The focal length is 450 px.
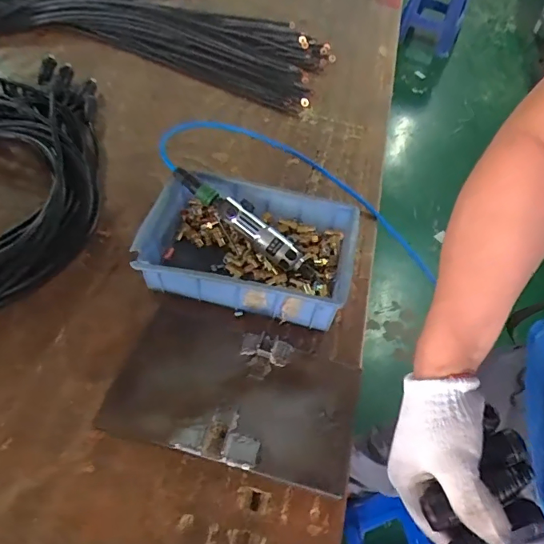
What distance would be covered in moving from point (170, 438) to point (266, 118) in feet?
2.343

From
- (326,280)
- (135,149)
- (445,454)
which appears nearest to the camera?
(445,454)

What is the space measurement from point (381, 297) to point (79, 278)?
126.2 cm

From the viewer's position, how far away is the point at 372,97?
1094 millimetres

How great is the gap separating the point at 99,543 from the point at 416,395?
0.356m

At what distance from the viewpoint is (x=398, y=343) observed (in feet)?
5.162

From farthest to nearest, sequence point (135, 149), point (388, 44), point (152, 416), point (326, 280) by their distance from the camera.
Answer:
point (388, 44)
point (135, 149)
point (326, 280)
point (152, 416)

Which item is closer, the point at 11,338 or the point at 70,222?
the point at 11,338

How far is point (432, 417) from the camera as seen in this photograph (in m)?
0.358

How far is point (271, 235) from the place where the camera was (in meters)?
0.678

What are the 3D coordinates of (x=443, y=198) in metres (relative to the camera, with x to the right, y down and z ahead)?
(0.854, -0.367, 2.226)

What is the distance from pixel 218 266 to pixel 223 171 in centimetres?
25.7

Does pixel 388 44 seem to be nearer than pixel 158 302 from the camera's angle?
No

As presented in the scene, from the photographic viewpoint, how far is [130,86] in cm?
104.6

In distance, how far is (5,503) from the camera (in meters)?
0.482

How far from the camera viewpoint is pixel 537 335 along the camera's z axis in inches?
18.01

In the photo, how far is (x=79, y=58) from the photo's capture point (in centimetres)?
106.7

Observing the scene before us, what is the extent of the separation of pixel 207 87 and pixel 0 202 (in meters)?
0.552

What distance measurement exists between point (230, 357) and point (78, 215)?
335 mm

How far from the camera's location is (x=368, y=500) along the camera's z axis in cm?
102.1

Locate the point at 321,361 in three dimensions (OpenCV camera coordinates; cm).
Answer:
(6.8, 12.4, 61.8)

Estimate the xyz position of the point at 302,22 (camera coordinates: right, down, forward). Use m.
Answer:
(0.092, -0.755, 1.384)

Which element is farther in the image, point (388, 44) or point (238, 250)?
point (388, 44)
